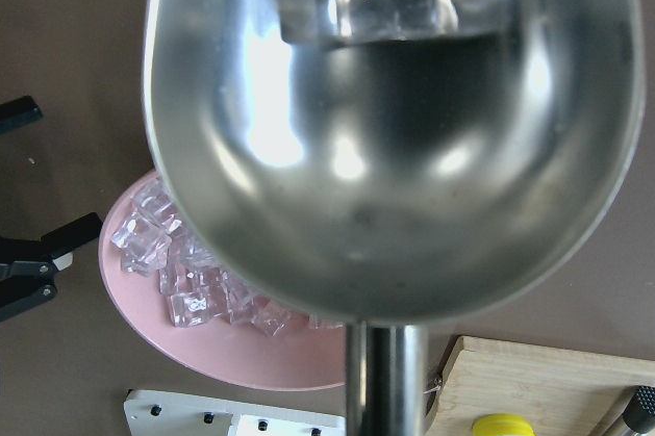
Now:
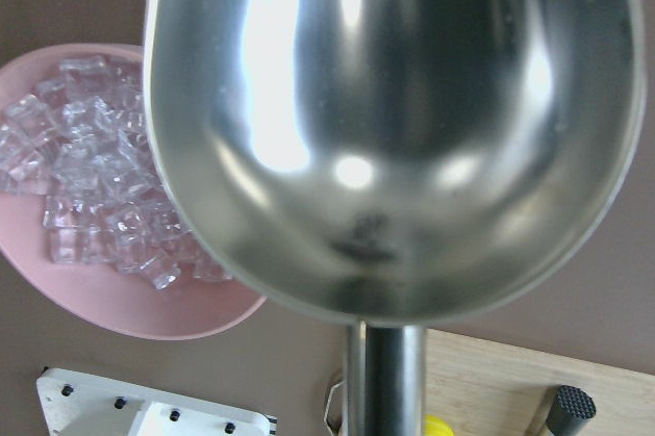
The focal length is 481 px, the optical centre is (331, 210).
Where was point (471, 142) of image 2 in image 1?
moved
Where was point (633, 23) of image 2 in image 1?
moved
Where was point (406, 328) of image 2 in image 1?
on the gripper
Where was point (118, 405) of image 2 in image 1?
[206, 420]
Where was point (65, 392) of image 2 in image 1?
[154, 412]
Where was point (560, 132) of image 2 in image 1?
moved
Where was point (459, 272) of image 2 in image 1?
moved
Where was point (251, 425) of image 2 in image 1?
[336, 428]
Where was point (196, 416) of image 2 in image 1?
[283, 425]
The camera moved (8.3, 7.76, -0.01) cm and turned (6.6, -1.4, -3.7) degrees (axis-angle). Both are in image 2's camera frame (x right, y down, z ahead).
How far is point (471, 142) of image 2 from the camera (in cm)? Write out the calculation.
Match in image 1: it moved, so can't triangulate
Depth ≈ 10.1 cm
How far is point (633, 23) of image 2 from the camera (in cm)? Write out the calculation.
Match in image 1: it moved, so can't triangulate
Depth ≈ 9.8 cm
